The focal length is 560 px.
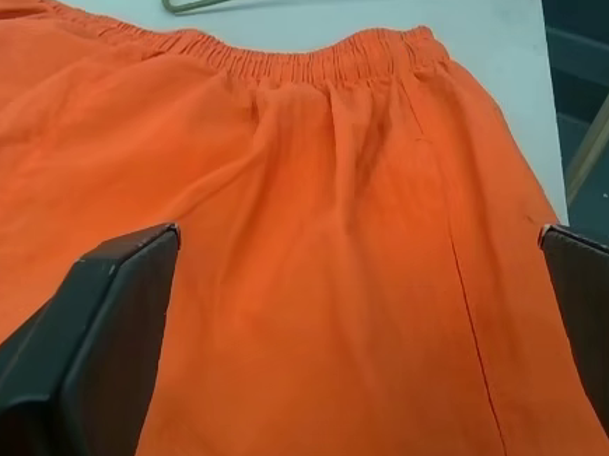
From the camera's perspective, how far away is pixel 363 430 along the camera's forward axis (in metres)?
0.16

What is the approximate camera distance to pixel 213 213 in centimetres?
20.3

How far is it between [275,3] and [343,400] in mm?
254

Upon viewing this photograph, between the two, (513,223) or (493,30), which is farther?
(493,30)

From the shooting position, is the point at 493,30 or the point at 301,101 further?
the point at 493,30

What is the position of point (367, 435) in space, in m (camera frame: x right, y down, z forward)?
(0.018, 0.061, 0.161)

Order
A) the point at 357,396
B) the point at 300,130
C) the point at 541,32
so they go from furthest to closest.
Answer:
1. the point at 541,32
2. the point at 300,130
3. the point at 357,396

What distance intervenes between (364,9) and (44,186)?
217 mm

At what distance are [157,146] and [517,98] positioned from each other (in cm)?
18.2

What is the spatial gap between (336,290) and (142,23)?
22.1 cm

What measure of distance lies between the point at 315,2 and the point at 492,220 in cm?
20.8

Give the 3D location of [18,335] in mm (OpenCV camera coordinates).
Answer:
(-35, 13, 67)

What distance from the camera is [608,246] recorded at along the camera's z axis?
0.08 meters

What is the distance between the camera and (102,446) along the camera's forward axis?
0.07 metres

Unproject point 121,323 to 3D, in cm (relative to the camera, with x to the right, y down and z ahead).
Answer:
(-2.4, 1.3, 7.4)

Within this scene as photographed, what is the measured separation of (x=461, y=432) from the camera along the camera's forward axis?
16.0 centimetres

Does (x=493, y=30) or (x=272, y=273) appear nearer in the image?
(x=272, y=273)

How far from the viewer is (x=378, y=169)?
0.705ft

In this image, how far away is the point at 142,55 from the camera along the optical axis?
0.25 meters

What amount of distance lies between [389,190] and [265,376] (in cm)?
8.4

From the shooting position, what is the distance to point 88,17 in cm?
27.7

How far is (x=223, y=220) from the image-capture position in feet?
0.66

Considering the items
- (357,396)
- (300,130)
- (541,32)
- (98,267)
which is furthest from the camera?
(541,32)
